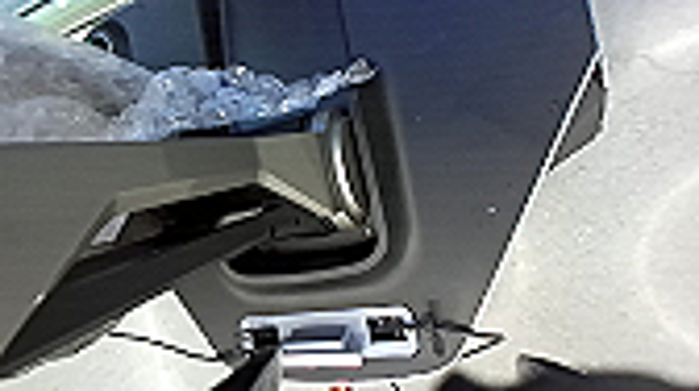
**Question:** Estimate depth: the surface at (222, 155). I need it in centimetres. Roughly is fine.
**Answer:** 23 cm

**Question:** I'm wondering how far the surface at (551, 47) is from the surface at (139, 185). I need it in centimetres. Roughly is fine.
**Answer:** 35 cm

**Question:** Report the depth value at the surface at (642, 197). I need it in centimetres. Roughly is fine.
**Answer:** 59 cm

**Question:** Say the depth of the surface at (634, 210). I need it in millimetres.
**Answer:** 597 mm

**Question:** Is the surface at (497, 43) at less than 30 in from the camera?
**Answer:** Yes

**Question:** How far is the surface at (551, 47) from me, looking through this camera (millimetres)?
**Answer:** 342 mm

